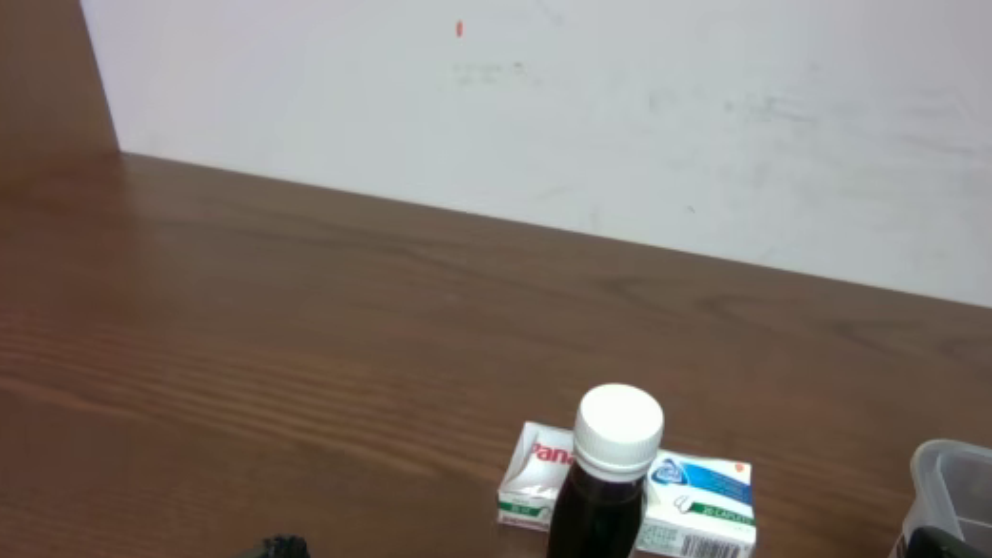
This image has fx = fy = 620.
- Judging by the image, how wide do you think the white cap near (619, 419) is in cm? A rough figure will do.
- 3 cm.
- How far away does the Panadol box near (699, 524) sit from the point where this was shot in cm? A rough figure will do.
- 28 cm.
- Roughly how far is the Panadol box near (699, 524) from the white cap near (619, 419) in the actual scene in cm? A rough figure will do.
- 10 cm.
